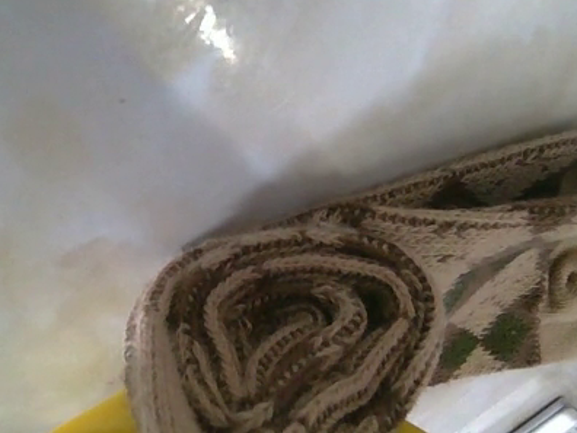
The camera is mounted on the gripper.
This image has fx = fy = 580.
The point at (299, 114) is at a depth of 8 cm.
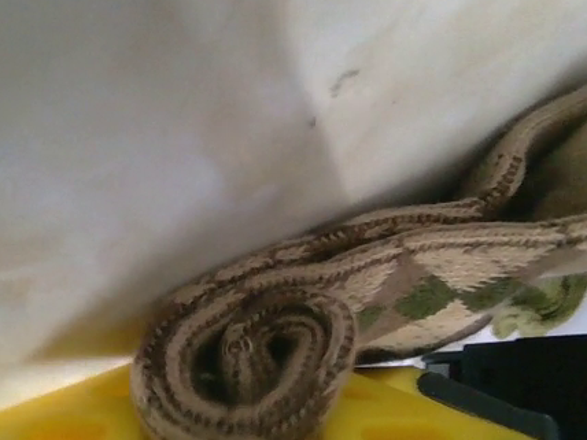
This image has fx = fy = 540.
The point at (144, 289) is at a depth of 7 cm.
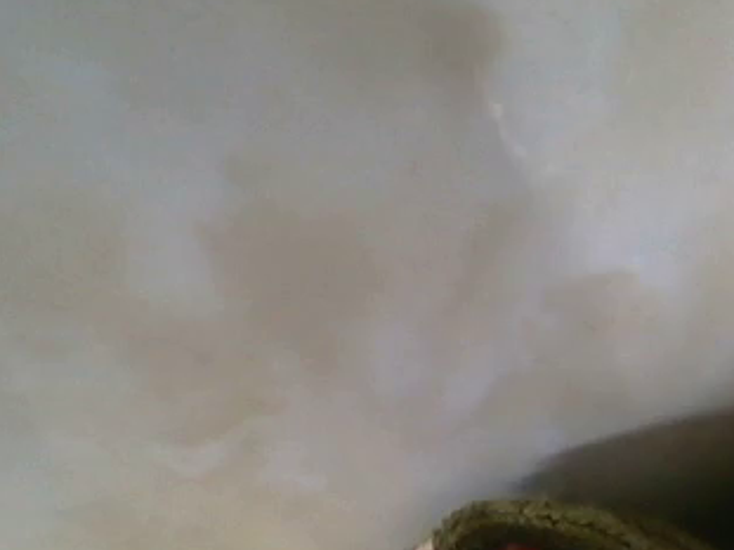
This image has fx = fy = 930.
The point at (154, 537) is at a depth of 8 cm.
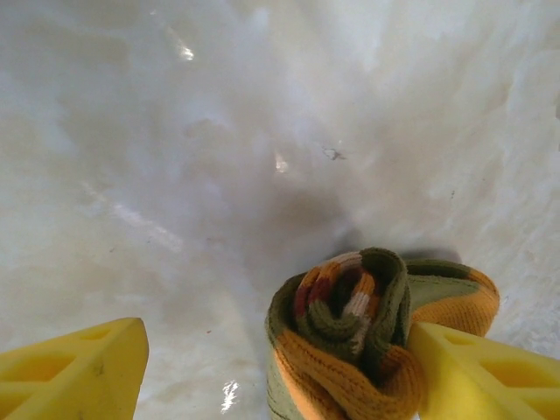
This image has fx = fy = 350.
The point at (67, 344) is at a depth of 7 cm.
